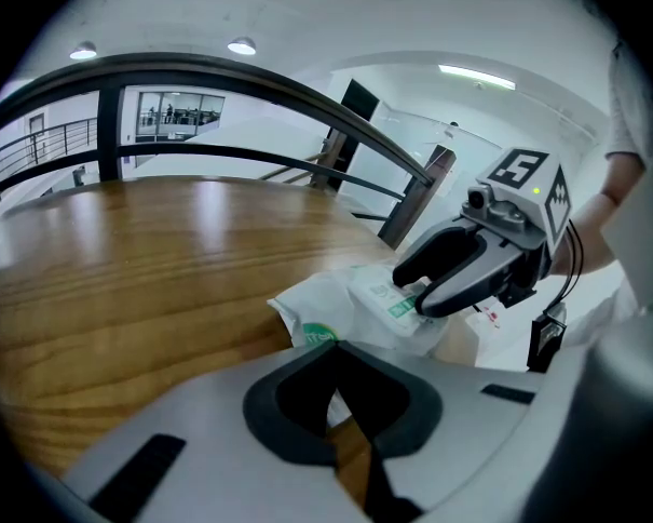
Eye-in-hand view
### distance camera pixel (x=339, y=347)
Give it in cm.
Looks like 9.7 cm.

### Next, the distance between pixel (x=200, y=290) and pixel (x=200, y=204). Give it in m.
Around 0.180 m, point to point.

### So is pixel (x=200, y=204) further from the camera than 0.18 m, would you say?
yes

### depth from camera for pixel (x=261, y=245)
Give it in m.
Its depth is about 0.211 m.

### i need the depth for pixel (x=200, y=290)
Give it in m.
0.133 m from the camera.

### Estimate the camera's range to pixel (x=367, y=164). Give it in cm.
About 345.3 cm from the camera.

